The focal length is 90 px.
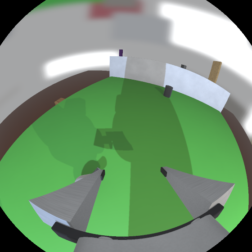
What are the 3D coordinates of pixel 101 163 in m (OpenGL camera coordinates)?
(-0.040, -0.063, -0.143)

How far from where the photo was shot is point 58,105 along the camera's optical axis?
267 millimetres

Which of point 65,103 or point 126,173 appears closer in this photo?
point 126,173

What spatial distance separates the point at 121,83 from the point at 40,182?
0.489 meters

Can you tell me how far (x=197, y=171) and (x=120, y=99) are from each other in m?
0.297

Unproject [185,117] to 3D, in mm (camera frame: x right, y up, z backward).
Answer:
(194, 27, -256)

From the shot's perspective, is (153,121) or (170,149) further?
(153,121)

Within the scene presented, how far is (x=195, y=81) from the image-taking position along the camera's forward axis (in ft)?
1.151

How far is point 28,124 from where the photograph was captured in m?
1.206

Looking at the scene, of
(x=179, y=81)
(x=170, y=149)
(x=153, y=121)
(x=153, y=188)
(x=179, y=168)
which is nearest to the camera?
(x=153, y=188)

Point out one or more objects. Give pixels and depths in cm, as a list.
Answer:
- cylinder (168,91): 33.4 cm

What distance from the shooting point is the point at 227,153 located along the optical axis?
0.150 meters

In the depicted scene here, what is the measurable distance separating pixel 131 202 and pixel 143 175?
0.048 metres

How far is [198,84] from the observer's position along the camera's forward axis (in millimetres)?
350

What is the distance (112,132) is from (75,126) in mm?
94

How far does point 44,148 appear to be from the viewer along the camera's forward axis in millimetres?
145

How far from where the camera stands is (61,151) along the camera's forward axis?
14.9 cm

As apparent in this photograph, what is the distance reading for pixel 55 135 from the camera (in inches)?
6.86
